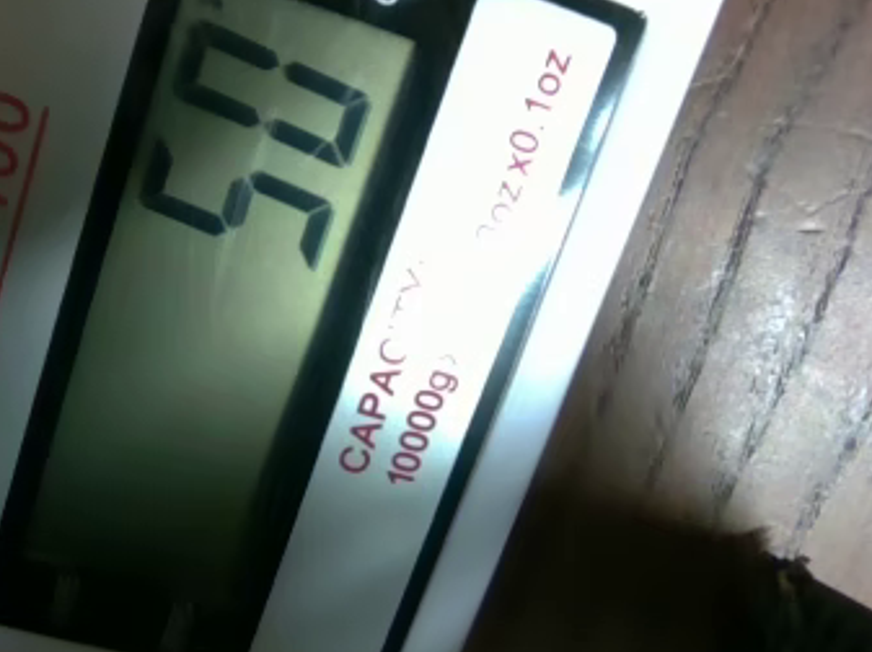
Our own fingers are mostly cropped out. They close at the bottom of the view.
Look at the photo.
- end effector lateral offset to the display at (278, 81) (mm): 4 to the left
- the display at (278, 81) above/below tool axis (wrist cam) (mm): 60 up
- depth of the scale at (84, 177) (mm): 70
- TCP lateral offset to the scale (mm): 21 to the left
